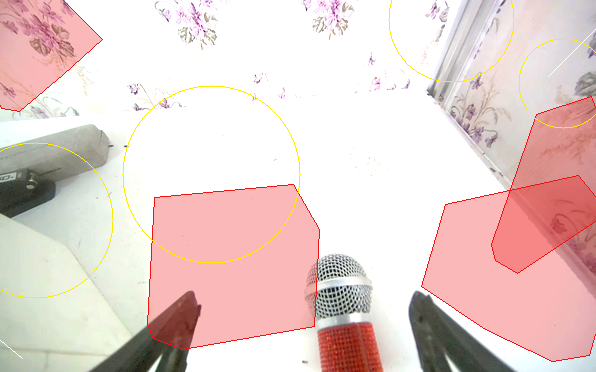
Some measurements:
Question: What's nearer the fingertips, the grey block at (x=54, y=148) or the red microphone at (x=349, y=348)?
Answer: The red microphone.

